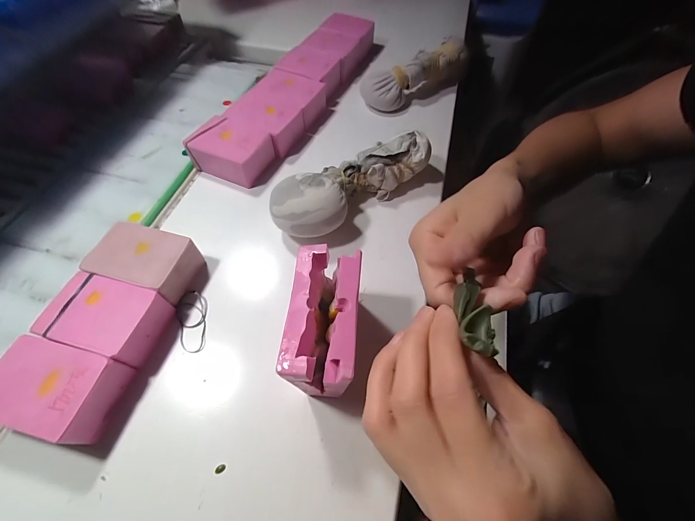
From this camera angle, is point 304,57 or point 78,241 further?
point 304,57

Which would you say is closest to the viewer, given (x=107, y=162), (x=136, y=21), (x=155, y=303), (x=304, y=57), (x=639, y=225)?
(x=155, y=303)

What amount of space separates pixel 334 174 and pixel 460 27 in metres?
0.717

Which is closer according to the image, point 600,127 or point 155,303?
point 155,303

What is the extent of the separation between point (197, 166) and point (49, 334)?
0.651 feet

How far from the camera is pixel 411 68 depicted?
1.198ft

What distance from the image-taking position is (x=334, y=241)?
286 mm

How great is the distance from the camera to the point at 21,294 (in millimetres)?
248

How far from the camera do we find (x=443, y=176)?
334 millimetres

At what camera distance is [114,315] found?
216 mm

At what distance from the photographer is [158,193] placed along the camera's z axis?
30.7 cm

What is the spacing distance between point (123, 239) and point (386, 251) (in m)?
0.217

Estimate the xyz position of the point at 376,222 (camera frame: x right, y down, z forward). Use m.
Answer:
(0.028, -0.036, 0.302)

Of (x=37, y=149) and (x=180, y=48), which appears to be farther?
(x=180, y=48)

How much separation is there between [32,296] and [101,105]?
0.835ft

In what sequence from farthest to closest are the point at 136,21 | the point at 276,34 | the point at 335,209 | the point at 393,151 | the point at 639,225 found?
the point at 639,225
the point at 276,34
the point at 136,21
the point at 393,151
the point at 335,209

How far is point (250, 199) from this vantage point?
317 millimetres

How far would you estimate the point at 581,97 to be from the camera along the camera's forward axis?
2.478ft

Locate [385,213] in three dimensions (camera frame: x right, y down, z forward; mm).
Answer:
(37, -47, 309)

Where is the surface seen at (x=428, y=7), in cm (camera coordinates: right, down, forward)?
(16.7, -52.2, 64.2)

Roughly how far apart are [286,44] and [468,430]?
743mm

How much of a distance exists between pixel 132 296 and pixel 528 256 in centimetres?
25.7

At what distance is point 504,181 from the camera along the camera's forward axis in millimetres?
182
